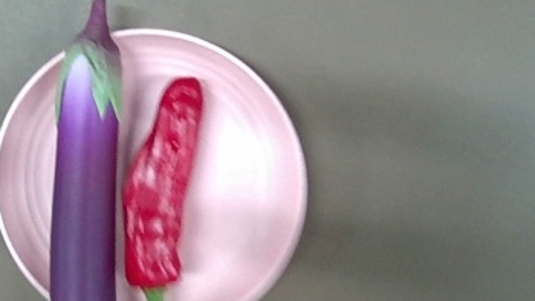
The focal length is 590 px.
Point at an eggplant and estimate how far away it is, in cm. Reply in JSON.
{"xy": [90, 83], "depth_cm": 33.5}
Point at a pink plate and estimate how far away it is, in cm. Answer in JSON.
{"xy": [248, 193], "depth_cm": 39.1}
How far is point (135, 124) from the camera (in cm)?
38.7
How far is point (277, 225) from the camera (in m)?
0.39
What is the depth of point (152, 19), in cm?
38.6
